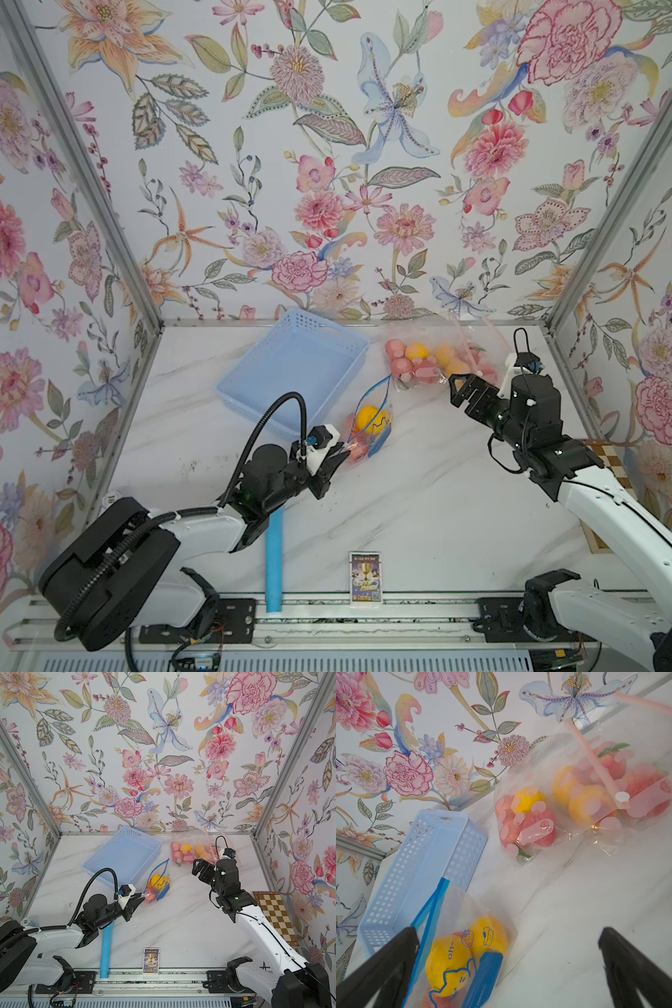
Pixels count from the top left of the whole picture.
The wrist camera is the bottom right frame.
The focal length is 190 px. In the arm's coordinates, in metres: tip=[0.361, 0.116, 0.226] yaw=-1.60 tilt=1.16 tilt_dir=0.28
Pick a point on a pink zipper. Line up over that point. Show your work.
Pink zipper: pixel (598, 765)
Spot straight below the gripper: (602, 959)
Gap right in the image: about 0.070 m, ignoring height (the point only appears left of the landing spot because of the viewpoint)
Gap up in the image: about 0.226 m
Image right, in the arm's axes = (cos(yaw), sin(yaw)) = (cos(-1.60), sin(-1.60)) = (-0.029, -1.000)
Image up, in the arm's axes = (-sin(yaw), cos(yaw)) = (1.000, -0.029)
Move = gap right * image right + gap up * image up = 0.070 * (-0.029, -1.000) + 0.226 * (1.000, -0.029) = (0.224, -0.077) m
Goal = tip + move = (0.361, 0.116) + (0.224, -0.077) = (0.585, 0.039) m
Distance to move = sqrt(0.224^2 + (-0.077)^2) = 0.237 m
Lined up before moving (within 0.02 m)? 0.237 >= 0.02, so no
